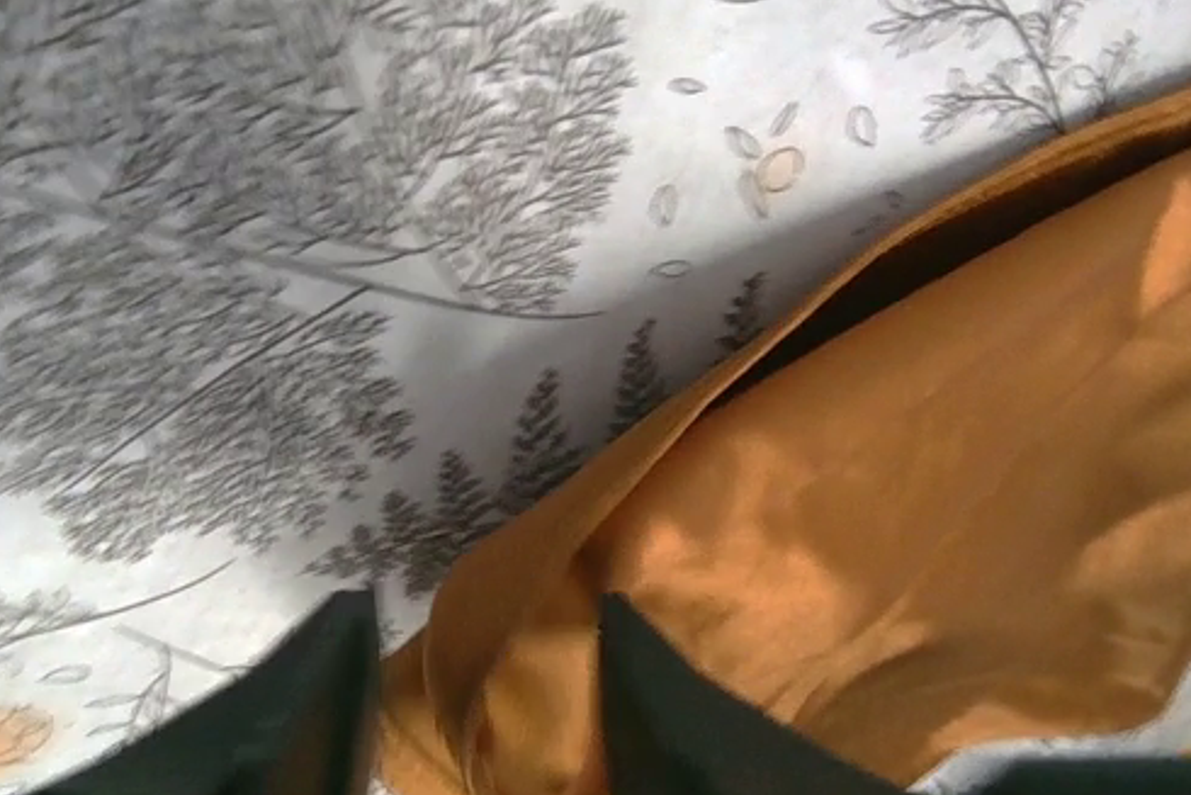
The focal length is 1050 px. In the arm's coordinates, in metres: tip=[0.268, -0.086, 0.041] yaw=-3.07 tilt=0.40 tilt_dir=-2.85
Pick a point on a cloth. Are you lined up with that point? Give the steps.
Cloth: at (932, 523)
Spot straight below the gripper: (408, 456)
Error right in the image ~ 0.116 m
Error up in the image ~ -0.054 m
Image right, in the arm's axes = (cos(yaw), sin(yaw)) = (cos(-3.07), sin(-3.07)) = (-0.997, -0.072)
Image up, in the arm's axes = (-sin(yaw), cos(yaw)) = (0.072, -0.997)
Move = error right * image right + error up * image up = 0.116 * (-0.997, -0.072) + (-0.054) * (0.072, -0.997) = (-0.120, 0.045) m
New position = tip + move = (0.268, -0.086) + (-0.120, 0.045) = (0.148, -0.041) m
Distance to move = sqrt((-0.120)**2 + 0.045**2) = 0.128 m
Lined up (within 0.02 m)? 0.128 >= 0.02, so no
